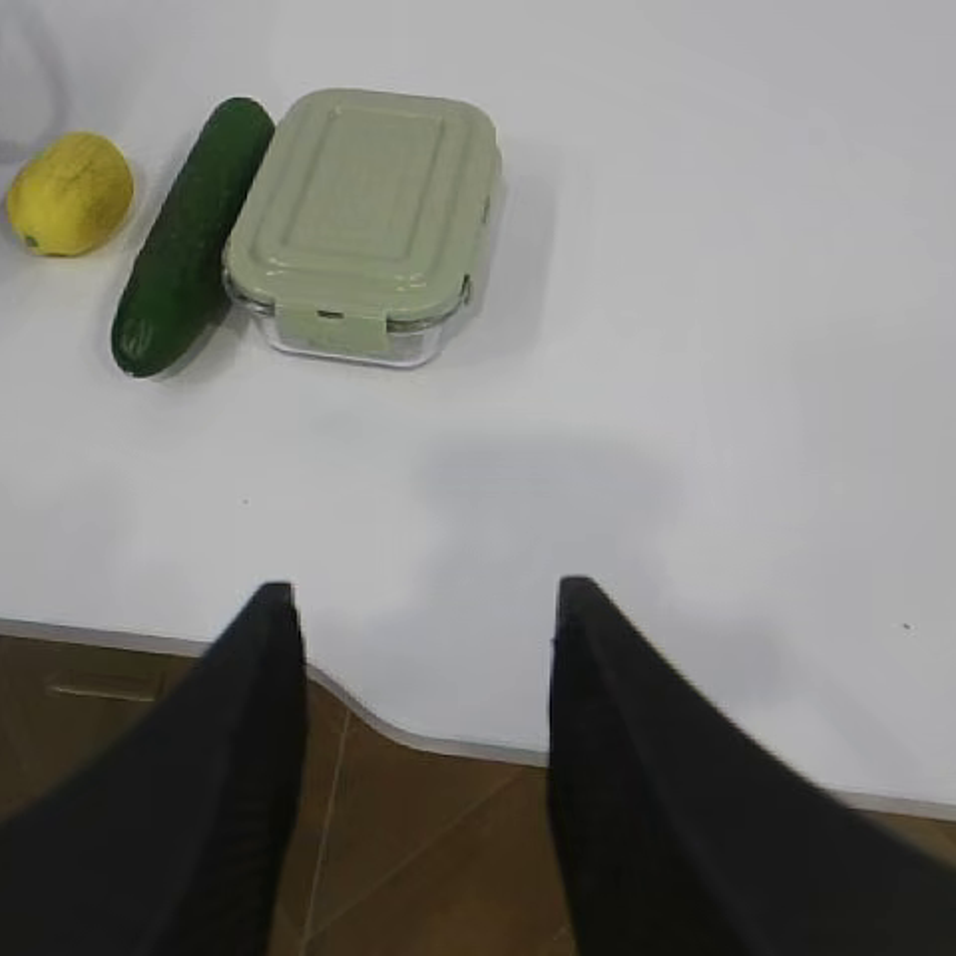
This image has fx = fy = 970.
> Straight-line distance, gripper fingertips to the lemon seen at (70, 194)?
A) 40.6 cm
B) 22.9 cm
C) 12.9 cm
A
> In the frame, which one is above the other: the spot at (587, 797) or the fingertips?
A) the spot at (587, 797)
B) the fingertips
B
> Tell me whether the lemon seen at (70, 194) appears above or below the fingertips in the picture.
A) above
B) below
A
